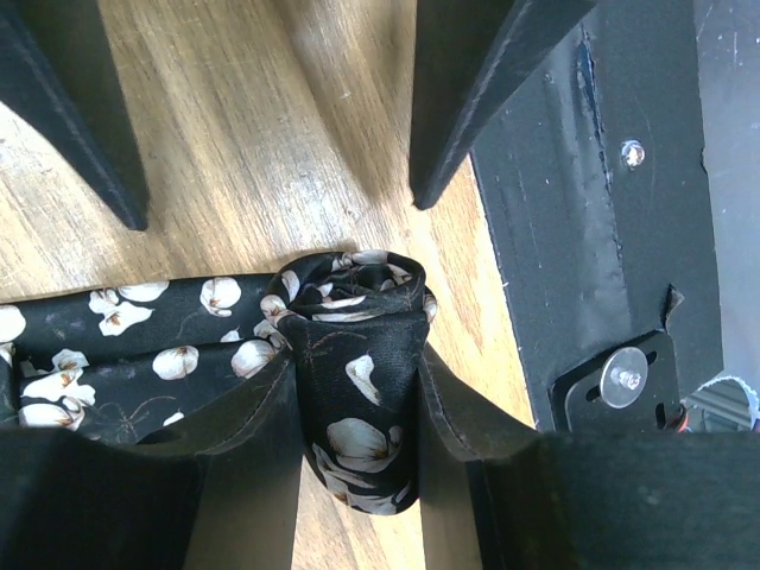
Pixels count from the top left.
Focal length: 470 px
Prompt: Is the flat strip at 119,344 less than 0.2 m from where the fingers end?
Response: Yep

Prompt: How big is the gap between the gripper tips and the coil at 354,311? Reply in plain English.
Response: The separation between the fingertips and the coil at 354,311 measures 0.040 m.

